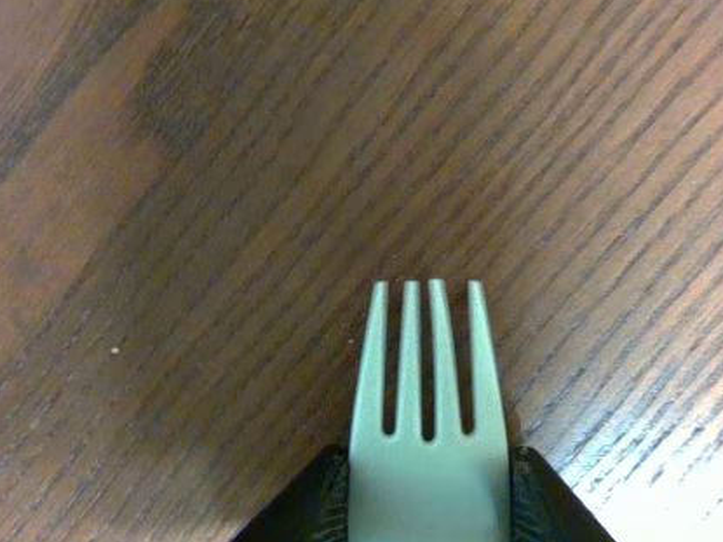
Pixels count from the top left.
please estimate depth for the point at (563, 183)

8.6 centimetres

quick q: the point at (227, 506) under 14 centimetres from the cam?

Yes

How far into the scene is the point at (425, 133), counting from the camera?

8.9 centimetres

How far is the point at (629, 258) from me, looking through this camera?

8.6 centimetres

From where this photo was taken, how far away is the point at (425, 199)?

9.0 centimetres

Tell me the distance from the viewpoint to the point at (58, 298).

9.9 centimetres

Using depth, how far is the point at (629, 258) from the point at (563, 183)?

1.6 centimetres

